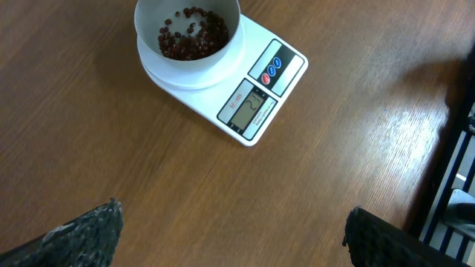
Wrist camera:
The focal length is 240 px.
* **fingertip approach offset of the scale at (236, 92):** 0.240 m
